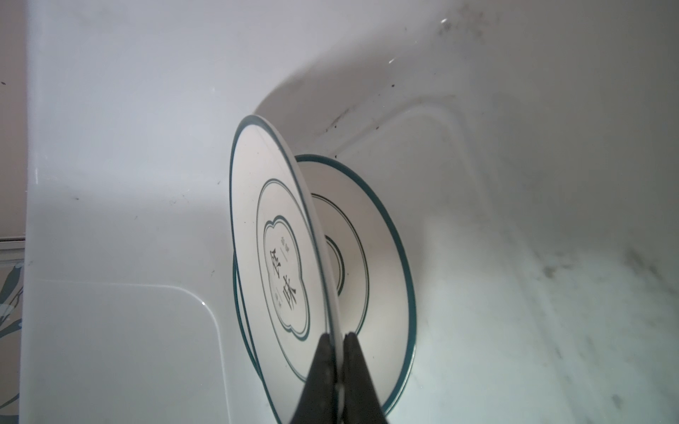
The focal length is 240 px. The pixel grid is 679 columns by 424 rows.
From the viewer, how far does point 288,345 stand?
15.8 cm

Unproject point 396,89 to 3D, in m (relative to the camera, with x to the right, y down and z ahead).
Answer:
(0.036, -0.068, 0.145)

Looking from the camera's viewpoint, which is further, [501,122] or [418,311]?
[418,311]

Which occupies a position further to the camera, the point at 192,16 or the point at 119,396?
the point at 119,396

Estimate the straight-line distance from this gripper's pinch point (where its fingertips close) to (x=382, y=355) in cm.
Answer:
6.7

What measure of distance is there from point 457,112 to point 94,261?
0.854 feet

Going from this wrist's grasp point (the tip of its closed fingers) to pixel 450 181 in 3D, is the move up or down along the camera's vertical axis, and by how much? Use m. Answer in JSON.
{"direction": "up", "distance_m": 0.064}

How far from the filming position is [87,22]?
0.098 meters

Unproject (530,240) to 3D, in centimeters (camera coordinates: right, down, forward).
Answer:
(8.6, 1.3, 10.6)

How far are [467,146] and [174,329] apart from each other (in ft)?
0.813

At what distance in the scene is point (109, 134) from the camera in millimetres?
154

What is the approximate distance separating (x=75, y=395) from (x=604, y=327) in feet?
0.928

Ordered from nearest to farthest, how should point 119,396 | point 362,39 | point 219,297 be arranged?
point 362,39 < point 119,396 < point 219,297

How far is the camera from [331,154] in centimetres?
17.8

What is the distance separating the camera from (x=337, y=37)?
0.128 meters

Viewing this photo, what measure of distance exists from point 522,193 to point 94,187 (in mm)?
280

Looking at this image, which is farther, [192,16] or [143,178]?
[143,178]

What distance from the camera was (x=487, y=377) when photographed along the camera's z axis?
0.116 metres

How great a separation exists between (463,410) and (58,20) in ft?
0.805

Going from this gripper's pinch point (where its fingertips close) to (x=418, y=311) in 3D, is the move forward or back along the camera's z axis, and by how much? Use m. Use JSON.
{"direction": "forward", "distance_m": 0.043}

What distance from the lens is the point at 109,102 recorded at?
133mm

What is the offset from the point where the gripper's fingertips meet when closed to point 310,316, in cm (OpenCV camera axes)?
(-1.5, 0.8, 4.4)

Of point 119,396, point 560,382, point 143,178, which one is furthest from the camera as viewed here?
point 143,178

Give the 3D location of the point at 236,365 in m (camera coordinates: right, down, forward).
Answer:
(-0.093, 0.134, 0.217)

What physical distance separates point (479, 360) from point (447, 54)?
0.147m

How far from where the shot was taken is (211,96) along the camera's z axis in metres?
0.146

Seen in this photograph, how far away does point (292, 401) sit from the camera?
15.4cm
